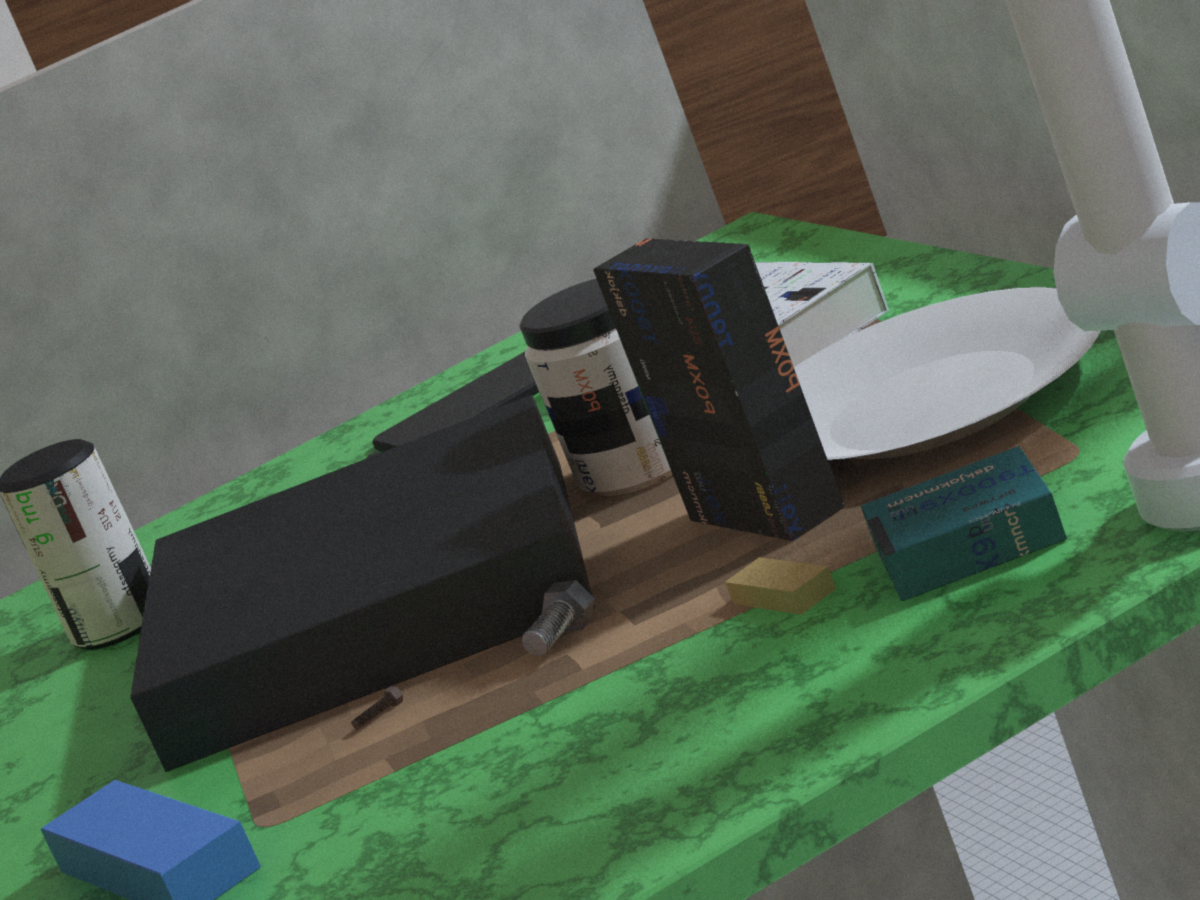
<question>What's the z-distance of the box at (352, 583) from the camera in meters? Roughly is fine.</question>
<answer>1.6 m from the camera.</answer>
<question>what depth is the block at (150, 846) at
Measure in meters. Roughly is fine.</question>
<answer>Its depth is about 1.5 m.</answer>
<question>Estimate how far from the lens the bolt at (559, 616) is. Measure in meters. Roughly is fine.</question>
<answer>Roughly 1.6 m.</answer>
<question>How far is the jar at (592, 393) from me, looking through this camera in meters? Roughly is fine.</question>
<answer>It's roughly 1.7 m from the lens.</answer>
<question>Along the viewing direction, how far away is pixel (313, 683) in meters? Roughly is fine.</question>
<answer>Close to 1.6 m.</answer>
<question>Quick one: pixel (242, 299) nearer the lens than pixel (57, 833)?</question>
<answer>no</answer>
